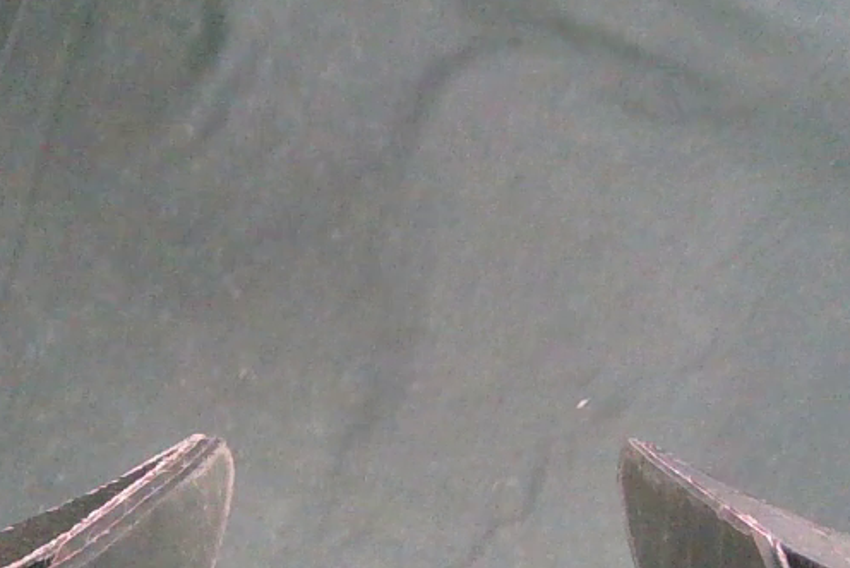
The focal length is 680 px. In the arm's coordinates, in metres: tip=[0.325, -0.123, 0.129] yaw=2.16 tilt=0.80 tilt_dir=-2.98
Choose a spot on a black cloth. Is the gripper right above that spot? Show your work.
Black cloth: at (427, 227)
Where the gripper would land: (309, 373)
Gap right in the image ≈ 0.046 m
Gap up in the image ≈ 0.053 m
Image right, in the arm's axes = (cos(yaw), sin(yaw)) = (cos(2.16), sin(2.16)) = (-0.556, 0.831)
Image up, in the arm's axes = (-sin(yaw), cos(yaw)) = (-0.831, -0.556)
Move = gap right × image right + gap up × image up = 0.046 × (-0.556, 0.831) + 0.053 × (-0.831, -0.556) = (-0.070, 0.009) m
Goal = tip + move = (0.325, -0.123) + (-0.070, 0.009) = (0.255, -0.114) m
Length of the move = √((-0.070)² + 0.009²) = 0.071 m
Lined up (within 0.02 m)? 0.071 ≥ 0.02, so no
